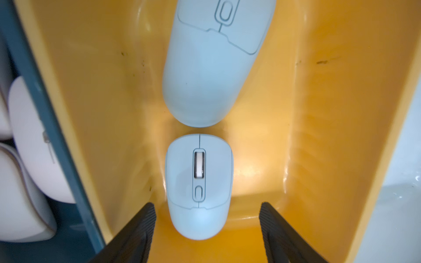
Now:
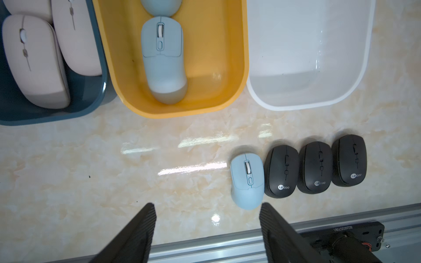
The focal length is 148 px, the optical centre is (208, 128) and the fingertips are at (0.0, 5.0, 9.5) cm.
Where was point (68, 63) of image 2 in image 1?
[43, 190]
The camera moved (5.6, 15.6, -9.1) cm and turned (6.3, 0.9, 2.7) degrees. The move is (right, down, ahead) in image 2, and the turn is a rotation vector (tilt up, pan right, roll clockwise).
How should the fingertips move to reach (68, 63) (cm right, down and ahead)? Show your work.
Same point in image 1: (43, 190)
Lens distortion: small
Corrected for the turn = (43, 190) rotated by (-6.3, -0.9, -2.7) degrees = (31, 220)
Parallax in y = 220 − 63 = 157 px
Pixels from centre = 220 − 128 = 92 px
Depth = (focal length × move down − pixels from centre × move ahead) ÷ parallax = (148 × 15.6 − 92 × (-9.1)) ÷ 157 = (2308.8 − (-837.2)) ÷ 157 = 3146 ÷ 157 = 20.0 cm
Right of the camera ≈ -19.1 cm
Down from the camera ≈ -8.4 cm
Offset = (right, down, depth) − fingertips = (-19.1, -8.4, 20.0) − (0.0, 5.0, 9.5) = (-19.1, -13.4, 10.5) cm
If I closed now, would that point be between the fingertips? no
